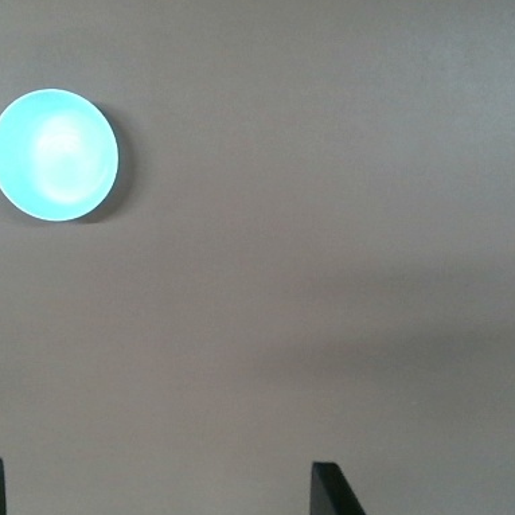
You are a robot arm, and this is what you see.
Question: Hey, is the blue bowl @ <54, 155> within 30 centimetres of your fingertips right now? Reply YES or NO.
Answer: NO

